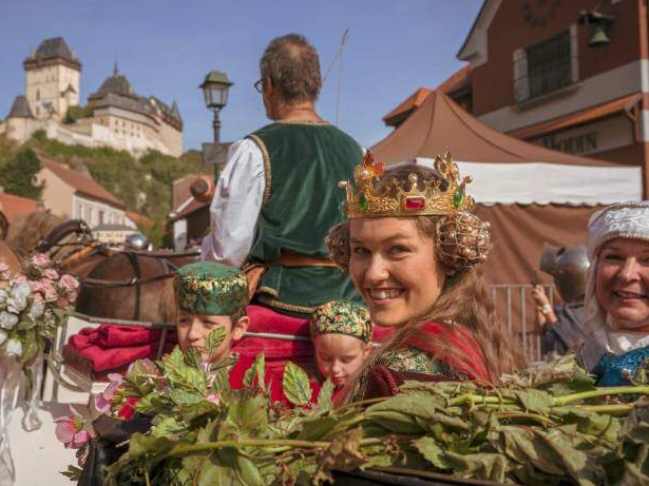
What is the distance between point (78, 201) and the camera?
233 ft

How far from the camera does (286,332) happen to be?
10.9 feet

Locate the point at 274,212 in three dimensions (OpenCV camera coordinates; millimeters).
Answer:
(-243, -150, 3517)

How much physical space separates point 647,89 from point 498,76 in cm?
545

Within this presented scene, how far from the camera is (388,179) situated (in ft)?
6.47

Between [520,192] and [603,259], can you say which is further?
[520,192]

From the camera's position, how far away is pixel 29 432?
9.63 feet

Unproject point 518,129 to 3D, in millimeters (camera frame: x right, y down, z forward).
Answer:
(5602, -3291, 20888)

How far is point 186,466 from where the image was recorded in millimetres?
1008

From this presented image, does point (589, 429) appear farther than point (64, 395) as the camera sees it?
No

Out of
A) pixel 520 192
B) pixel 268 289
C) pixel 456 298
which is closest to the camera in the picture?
pixel 456 298

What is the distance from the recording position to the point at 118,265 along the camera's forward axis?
211 inches

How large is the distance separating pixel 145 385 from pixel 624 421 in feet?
2.64

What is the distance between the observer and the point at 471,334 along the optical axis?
6.25ft

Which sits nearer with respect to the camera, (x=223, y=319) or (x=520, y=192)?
(x=223, y=319)

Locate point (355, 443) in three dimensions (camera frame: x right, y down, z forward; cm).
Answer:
(4, 25, 89)

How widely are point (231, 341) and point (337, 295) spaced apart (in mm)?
655

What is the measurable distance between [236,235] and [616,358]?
1.83m

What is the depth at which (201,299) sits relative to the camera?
2815 millimetres

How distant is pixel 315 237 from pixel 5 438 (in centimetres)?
162

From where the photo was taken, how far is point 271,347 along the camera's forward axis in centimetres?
325

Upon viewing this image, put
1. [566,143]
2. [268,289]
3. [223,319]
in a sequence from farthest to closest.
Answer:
[566,143]
[268,289]
[223,319]

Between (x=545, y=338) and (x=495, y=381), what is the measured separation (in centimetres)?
395
